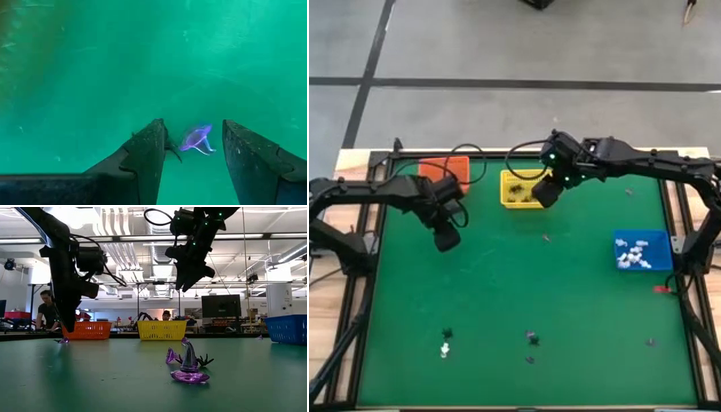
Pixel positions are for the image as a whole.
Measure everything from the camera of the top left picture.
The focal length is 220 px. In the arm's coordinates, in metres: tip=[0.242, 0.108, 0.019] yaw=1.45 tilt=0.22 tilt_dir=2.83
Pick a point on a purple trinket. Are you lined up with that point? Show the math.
Purple trinket: pixel (196, 138)
Where the gripper would land: (189, 115)
Gap right in the image ~ 0.006 m
Gap up in the image ~ -0.014 m
Image right, in the arm's axes = (cos(yaw), sin(yaw)) = (cos(1.45), sin(1.45)) = (0.121, 0.993)
Image up, in the arm's axes = (-sin(yaw), cos(yaw)) = (-0.993, 0.121)
Move = gap right * image right + gap up * image up = 0.006 * (0.121, 0.993) + (-0.014) * (-0.993, 0.121) = (0.015, 0.004) m
Goal = tip + move = (0.242, 0.108) + (0.015, 0.004) = (0.257, 0.112) m
Length of the move = sqrt(0.015**2 + 0.004**2) = 0.016 m
Lined up (within 0.02 m)? 0.016 < 0.02, so yes
